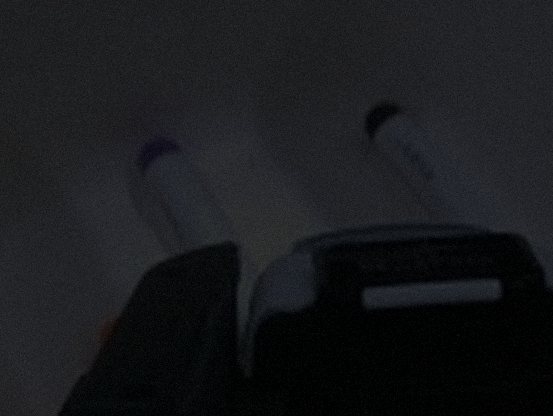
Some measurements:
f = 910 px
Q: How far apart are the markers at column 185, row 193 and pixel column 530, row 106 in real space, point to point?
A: Around 10.8 centimeters, point to point.
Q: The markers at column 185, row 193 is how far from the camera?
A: Approximately 28.6 centimeters.
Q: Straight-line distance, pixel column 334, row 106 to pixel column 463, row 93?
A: Somewhere around 5.0 centimeters.
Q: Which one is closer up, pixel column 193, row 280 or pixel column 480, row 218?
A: Pixel column 193, row 280 is closer.
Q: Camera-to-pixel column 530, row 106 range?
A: Close to 24.9 centimeters.
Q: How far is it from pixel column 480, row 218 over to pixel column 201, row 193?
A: Roughly 8.7 centimeters in a straight line.
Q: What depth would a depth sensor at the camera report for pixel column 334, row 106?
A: That's 30.4 centimeters.
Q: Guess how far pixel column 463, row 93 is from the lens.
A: Close to 27.0 centimeters.
